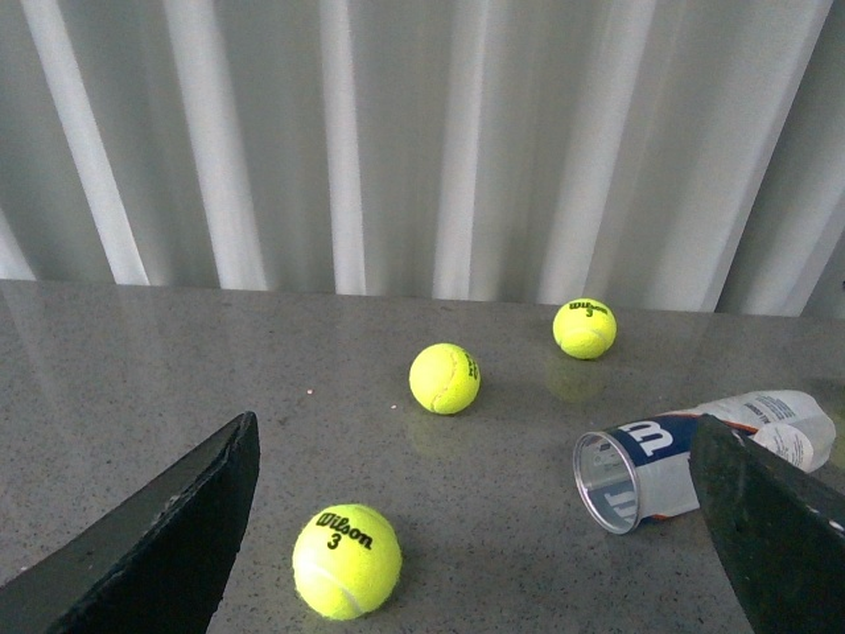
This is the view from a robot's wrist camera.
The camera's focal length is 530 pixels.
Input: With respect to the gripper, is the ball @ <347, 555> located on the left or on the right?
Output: Going by the photo, left.
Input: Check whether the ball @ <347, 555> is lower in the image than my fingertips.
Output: Yes.
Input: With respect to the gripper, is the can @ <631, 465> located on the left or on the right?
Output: Going by the photo, right.
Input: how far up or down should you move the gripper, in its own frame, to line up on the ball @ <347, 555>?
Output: The gripper should go 20.6 cm down.
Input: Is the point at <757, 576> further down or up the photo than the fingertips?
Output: In the photo, the point at <757, 576> appears further down.
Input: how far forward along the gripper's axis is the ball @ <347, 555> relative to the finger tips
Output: It's 12.5 cm.
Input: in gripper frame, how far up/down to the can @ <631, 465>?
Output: It's 18.5 cm down.
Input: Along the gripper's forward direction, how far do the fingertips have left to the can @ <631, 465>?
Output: 17.7 cm along the approach axis.
